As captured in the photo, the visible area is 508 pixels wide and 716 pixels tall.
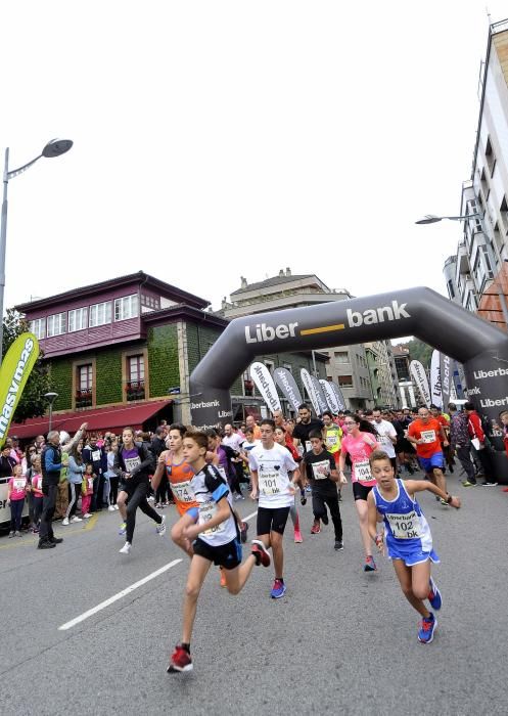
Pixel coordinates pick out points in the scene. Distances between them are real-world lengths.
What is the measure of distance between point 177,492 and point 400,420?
11.1m

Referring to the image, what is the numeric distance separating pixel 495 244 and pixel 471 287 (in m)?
17.7

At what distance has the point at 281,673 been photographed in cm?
288

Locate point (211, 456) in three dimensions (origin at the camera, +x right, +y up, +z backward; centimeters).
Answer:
(-47, -107, -446)

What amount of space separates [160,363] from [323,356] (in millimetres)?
22060

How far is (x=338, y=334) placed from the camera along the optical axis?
11109 mm

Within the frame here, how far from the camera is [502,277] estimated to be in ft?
54.6

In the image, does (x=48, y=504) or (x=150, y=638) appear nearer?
(x=150, y=638)

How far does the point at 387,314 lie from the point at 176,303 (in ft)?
56.9

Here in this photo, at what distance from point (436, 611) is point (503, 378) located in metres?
7.37

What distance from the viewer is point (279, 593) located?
4.31 meters

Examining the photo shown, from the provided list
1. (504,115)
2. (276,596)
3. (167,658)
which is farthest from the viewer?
(504,115)

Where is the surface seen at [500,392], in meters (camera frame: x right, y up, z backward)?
(5.71, -0.79, -9.55)

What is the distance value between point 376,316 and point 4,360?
8.69 metres

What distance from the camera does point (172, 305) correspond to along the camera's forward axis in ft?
82.6

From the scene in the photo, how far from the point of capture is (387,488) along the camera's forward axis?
364 centimetres

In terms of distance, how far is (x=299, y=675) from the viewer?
2.84 meters

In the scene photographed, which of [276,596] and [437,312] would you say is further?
[437,312]

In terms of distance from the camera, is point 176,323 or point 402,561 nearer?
point 402,561

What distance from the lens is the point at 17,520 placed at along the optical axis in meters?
9.41

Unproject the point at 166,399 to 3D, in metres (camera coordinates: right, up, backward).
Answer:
(-4.65, -2.19, -21.80)

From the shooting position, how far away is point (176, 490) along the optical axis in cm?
536

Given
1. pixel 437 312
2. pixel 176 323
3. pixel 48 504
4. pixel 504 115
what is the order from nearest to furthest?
1. pixel 48 504
2. pixel 437 312
3. pixel 504 115
4. pixel 176 323
